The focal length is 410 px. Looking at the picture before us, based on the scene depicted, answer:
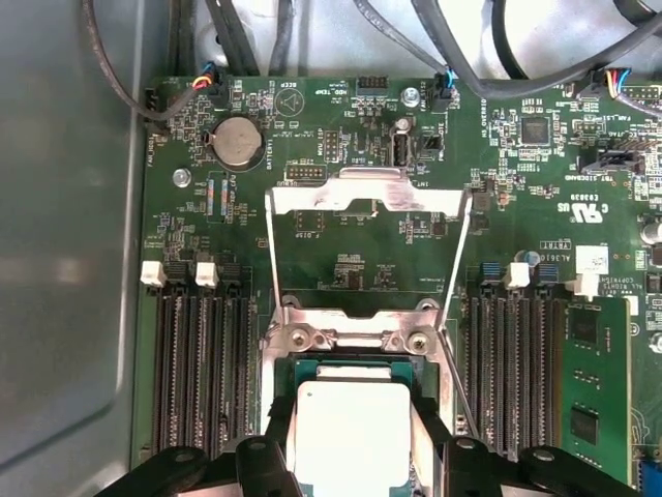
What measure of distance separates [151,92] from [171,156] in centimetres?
2.6

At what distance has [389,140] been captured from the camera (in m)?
0.170

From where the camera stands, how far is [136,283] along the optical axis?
0.546ft

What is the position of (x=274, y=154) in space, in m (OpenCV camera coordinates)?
(-0.022, -0.041, 0.171)

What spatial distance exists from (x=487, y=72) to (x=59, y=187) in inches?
6.86

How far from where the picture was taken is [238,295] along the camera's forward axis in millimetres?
161

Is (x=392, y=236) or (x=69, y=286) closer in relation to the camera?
(x=69, y=286)

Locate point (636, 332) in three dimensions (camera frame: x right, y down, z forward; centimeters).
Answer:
(12.3, 3.2, 16.2)

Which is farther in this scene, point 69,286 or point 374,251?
point 374,251

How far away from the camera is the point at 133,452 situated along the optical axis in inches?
6.42

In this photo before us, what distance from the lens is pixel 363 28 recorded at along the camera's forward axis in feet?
0.614

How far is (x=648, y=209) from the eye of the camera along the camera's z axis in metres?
0.165

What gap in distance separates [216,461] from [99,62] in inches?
5.36

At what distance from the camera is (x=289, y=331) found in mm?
161

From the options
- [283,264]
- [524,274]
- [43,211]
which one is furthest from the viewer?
[283,264]

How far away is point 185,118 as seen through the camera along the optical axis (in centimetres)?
17.3

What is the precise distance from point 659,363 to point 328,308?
0.133 metres

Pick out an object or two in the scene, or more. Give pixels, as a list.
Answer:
- cover (367, 198)
